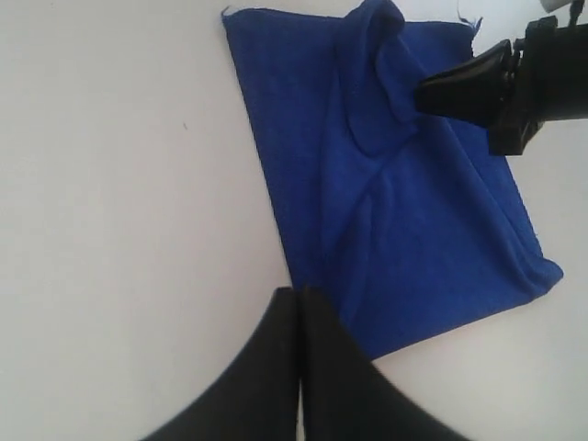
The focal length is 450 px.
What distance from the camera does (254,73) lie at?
389 millimetres

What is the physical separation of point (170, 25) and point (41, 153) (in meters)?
0.155

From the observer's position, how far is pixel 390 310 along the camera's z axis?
35.4cm

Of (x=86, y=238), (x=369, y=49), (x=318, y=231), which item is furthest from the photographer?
(x=369, y=49)

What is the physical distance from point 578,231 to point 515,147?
273 mm

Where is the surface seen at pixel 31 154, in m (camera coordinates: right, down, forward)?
(-0.174, -0.030, 0.305)

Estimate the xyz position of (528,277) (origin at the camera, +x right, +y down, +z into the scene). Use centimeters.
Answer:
(22.4, 7.4, 43.3)

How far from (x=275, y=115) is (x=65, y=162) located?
164 mm

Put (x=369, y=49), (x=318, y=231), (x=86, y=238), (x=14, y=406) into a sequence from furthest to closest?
(x=369, y=49) → (x=318, y=231) → (x=86, y=238) → (x=14, y=406)

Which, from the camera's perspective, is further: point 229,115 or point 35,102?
point 229,115

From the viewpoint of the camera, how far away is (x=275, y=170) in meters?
0.370

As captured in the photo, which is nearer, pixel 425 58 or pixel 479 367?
pixel 479 367

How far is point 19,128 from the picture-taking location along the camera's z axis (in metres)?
0.308

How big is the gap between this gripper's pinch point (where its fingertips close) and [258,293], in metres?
0.221

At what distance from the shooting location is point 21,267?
27.9cm

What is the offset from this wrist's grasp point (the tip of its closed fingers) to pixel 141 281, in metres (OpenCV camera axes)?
(-0.103, 0.023, 0.185)

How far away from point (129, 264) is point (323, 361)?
0.830ft

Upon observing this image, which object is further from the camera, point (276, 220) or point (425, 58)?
point (425, 58)

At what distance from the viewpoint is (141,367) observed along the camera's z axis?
28.6 cm

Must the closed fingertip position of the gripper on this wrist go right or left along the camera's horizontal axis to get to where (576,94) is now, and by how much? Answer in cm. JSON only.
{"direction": "right", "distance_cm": 18.7}

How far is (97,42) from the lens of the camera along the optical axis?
35.2 centimetres

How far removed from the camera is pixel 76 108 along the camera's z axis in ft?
1.078

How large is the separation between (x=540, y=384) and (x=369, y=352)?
19.3cm

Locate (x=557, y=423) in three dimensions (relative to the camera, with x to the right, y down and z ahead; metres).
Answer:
(0.236, 0.198, 0.405)

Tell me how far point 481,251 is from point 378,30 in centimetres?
22.8

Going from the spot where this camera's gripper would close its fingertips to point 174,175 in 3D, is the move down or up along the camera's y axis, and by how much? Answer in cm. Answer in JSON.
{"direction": "up", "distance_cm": 5.0}

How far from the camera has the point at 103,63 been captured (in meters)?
0.349
